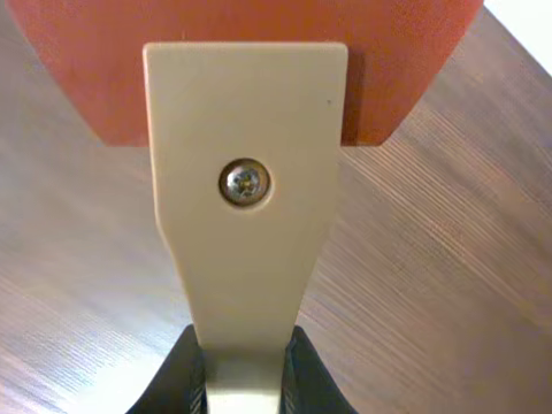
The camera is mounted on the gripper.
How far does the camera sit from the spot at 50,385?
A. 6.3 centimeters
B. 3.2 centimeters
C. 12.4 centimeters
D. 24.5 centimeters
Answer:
D.
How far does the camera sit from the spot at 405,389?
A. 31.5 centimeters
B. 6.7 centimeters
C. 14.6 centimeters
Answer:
A.
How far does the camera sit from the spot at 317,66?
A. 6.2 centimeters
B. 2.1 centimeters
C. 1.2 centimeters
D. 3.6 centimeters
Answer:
A.
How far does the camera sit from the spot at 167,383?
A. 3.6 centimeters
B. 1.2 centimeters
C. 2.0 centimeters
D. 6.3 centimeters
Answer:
D.
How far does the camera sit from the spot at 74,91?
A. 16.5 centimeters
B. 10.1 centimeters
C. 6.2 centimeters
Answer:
C.
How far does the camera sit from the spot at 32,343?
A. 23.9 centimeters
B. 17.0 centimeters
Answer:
A.
